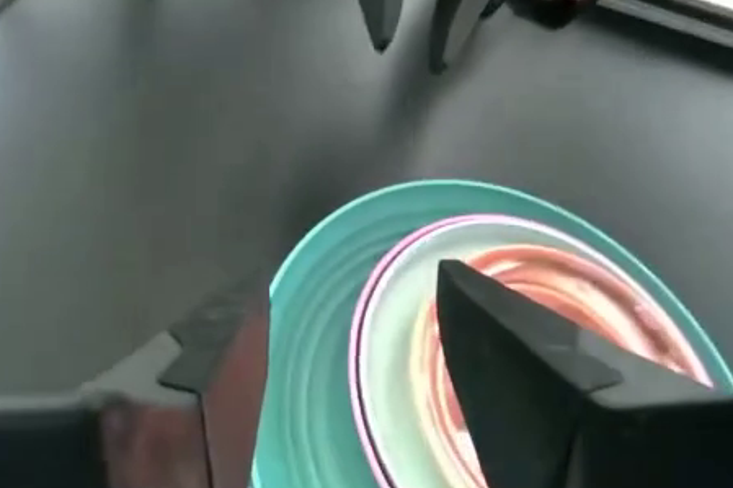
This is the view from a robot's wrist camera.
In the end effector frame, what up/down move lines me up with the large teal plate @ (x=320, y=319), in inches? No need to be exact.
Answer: 3 inches down
